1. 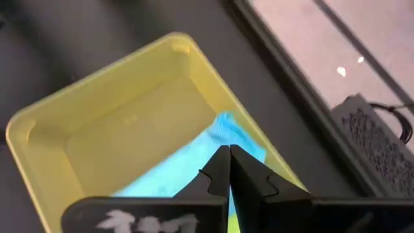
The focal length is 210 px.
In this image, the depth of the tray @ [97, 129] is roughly 26 centimetres.
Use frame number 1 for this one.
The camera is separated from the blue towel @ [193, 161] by 21 centimetres.
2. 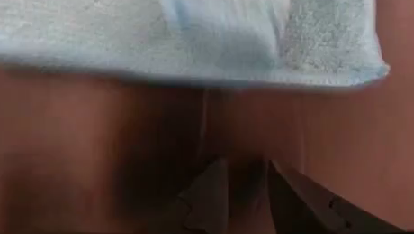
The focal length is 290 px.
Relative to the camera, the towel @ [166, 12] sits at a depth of 10 centimetres.
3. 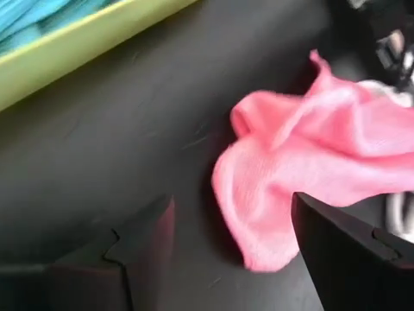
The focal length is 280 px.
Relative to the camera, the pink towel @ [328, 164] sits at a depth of 21 centimetres.
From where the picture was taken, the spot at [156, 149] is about 18 centimetres away.
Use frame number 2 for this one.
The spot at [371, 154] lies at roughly 13 centimetres from the camera.
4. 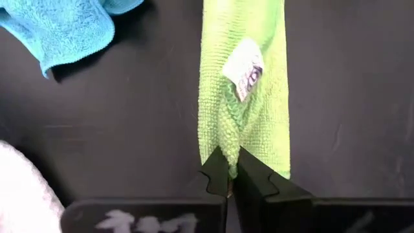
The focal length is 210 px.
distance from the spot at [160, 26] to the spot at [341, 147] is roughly 19 centimetres
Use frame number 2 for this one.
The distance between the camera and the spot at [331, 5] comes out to 12 centimetres.
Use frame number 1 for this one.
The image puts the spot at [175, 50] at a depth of 25 centimetres.
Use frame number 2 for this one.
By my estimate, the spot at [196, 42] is 10 centimetres from the camera.
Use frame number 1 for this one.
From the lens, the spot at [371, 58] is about 127 centimetres away.
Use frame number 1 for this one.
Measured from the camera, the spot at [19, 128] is 20 centimetres away.
